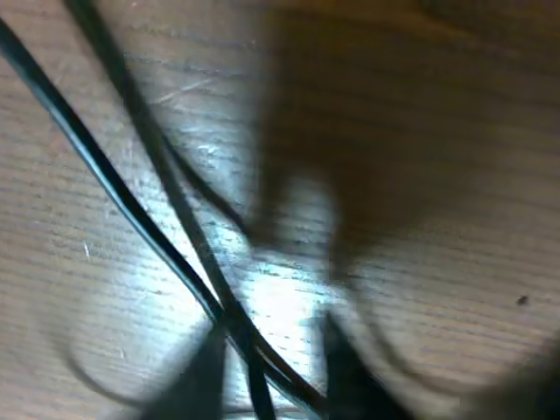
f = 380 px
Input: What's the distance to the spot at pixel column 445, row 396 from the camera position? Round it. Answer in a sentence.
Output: The depth is 12 cm.
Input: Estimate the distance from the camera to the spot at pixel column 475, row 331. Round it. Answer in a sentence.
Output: I'd say 11 cm.
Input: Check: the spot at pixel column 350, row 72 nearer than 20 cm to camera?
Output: yes
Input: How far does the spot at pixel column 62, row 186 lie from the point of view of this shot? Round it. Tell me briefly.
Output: Looks like 10 cm.
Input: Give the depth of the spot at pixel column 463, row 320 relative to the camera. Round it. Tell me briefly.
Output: Around 11 cm.
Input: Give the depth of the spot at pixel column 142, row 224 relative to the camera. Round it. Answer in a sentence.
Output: The depth is 11 cm.
